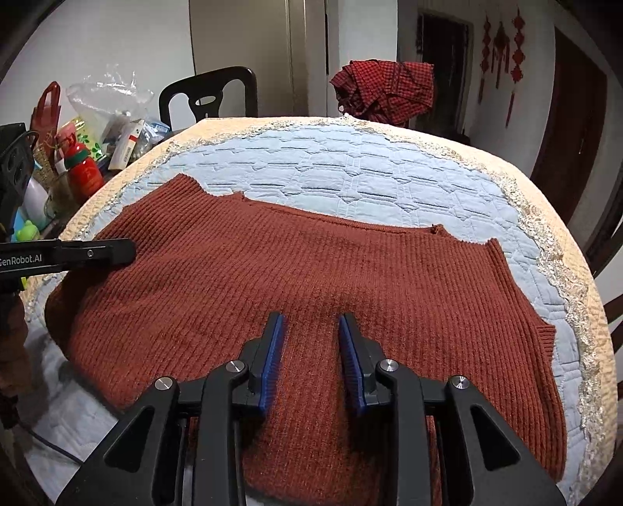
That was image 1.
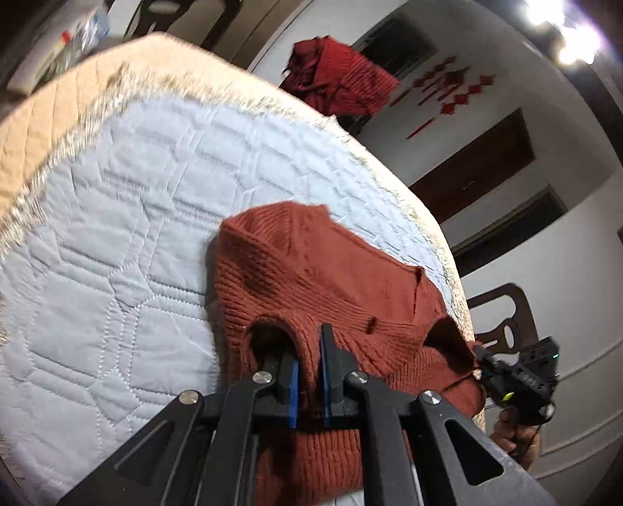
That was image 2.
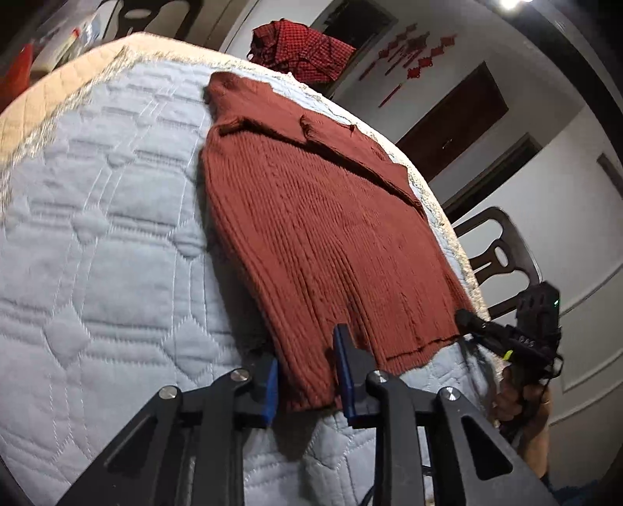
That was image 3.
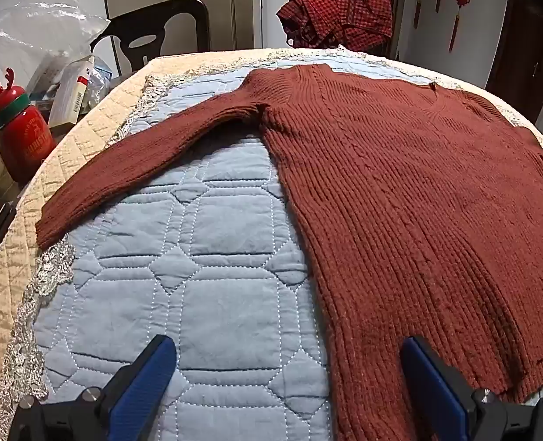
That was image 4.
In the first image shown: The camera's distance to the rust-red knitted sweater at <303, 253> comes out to 6.5in.
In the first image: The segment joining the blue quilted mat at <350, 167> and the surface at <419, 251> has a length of 6.7in.
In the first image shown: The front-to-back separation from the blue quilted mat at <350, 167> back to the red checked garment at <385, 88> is 20.2in.
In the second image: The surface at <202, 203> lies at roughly 6.1in from the camera.
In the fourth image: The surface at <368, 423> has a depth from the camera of 2.8in.
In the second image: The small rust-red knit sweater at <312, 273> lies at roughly 6.6in from the camera.
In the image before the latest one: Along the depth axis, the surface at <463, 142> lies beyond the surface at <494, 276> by 61.2in.
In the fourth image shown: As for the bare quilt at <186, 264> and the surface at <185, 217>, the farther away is the surface at <185, 217>.
